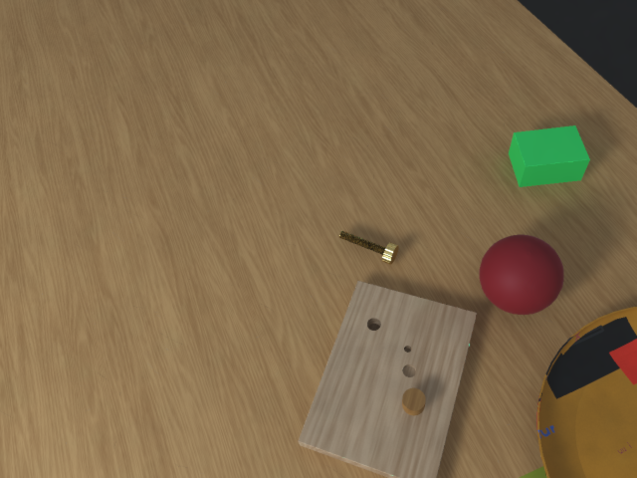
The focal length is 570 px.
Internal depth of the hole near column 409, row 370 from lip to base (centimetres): 0.4
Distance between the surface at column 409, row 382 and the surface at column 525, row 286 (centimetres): 11.8
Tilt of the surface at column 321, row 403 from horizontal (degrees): 0
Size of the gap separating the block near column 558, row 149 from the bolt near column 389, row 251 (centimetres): 14.1
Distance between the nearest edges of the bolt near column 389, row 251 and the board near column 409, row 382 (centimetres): 2.7
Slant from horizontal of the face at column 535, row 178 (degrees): 90
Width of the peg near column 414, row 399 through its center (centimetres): 1.8
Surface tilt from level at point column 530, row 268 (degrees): 21
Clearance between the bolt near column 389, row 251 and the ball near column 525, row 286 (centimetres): 7.6
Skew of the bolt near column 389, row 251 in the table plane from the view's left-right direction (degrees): 29
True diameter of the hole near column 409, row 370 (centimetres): 1.1
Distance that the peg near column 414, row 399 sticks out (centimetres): 1.3
